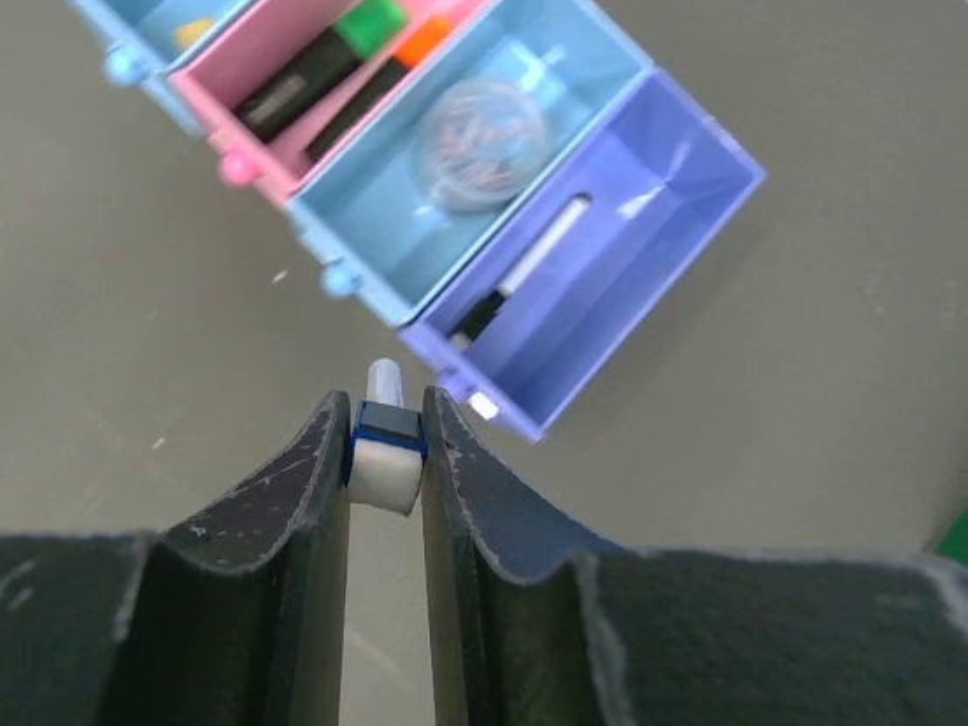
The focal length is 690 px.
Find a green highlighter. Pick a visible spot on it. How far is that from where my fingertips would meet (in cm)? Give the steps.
Where the fingertips would meet: pixel (389, 404), depth ≈ 14.9 cm
Green highlighter: pixel (374, 23), depth ≈ 36.5 cm
Forward = object depth - fingertip depth = 36.5 - 14.9 = 21.6 cm
Right of the fingertips ≈ -1.3 cm
Down from the fingertips ≈ -17.3 cm
Straight-line distance = √(forward² + right² + down²) = √(21.6² + (-1.3)² + (-17.3)²) = 27.7 cm
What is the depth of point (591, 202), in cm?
38.3
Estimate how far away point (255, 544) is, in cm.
7.1
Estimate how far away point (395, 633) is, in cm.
35.8
